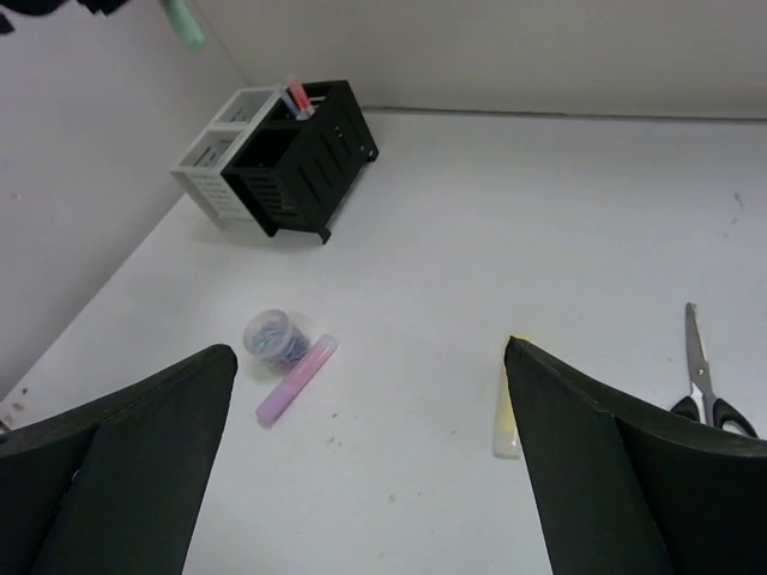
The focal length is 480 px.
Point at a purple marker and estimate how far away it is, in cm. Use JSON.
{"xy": [283, 394], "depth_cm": 51.9}
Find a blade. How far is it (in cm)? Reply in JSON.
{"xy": [696, 352], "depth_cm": 40.8}
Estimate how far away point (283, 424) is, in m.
0.51
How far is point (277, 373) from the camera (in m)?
0.56
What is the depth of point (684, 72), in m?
0.55
